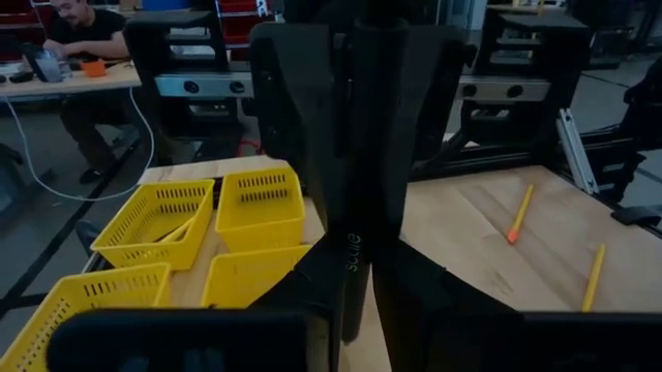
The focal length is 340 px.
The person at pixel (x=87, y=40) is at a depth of 191.8 centimetres.
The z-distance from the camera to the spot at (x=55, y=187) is 228.1 centimetres.
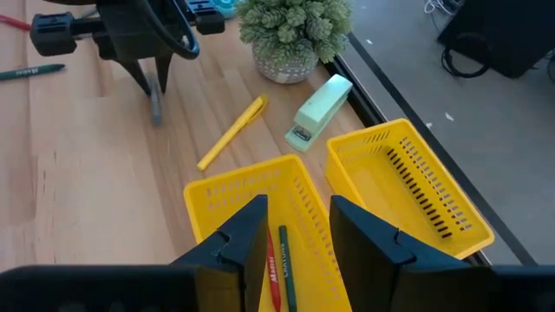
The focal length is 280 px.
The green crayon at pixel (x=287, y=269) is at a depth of 26.7 centimetres.
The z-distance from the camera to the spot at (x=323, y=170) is 34.1 centimetres.
